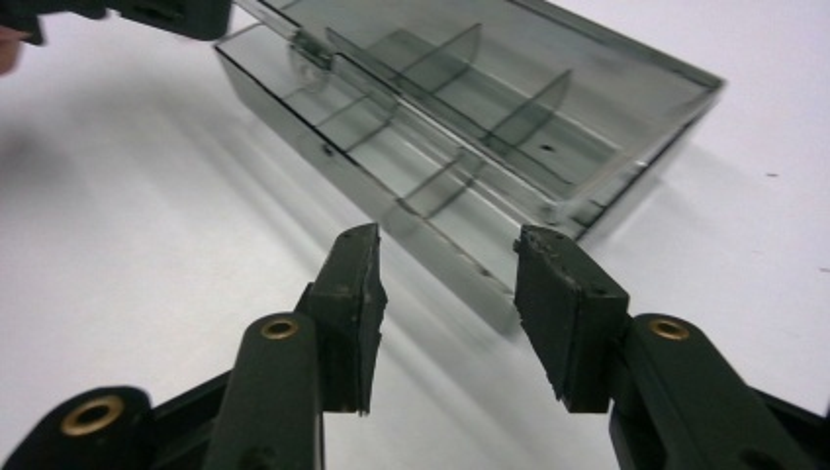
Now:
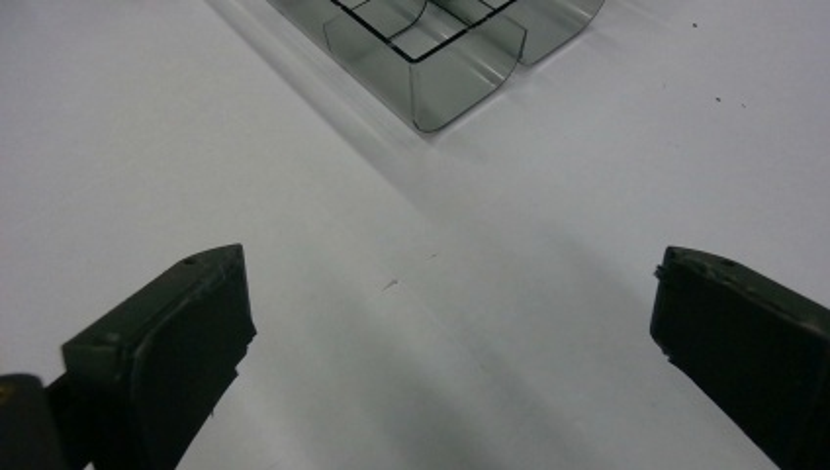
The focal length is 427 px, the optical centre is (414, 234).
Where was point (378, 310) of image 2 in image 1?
out of view
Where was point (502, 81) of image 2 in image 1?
hidden
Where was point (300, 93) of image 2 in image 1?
hidden
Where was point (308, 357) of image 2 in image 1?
out of view
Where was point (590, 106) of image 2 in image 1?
[682, 285]
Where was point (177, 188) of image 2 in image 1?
hidden
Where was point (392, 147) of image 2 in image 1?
[468, 350]
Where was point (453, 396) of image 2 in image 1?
out of view
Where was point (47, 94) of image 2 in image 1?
[68, 286]
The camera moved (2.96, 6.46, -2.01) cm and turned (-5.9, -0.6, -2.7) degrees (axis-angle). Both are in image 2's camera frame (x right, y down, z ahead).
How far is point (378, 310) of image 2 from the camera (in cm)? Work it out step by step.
Match in image 1: out of view, so can't triangulate
Depth by eye ≈ 15.0 cm
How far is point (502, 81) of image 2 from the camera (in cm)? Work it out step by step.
Match in image 1: hidden, so can't triangulate
Depth by eye ≈ 19.4 cm
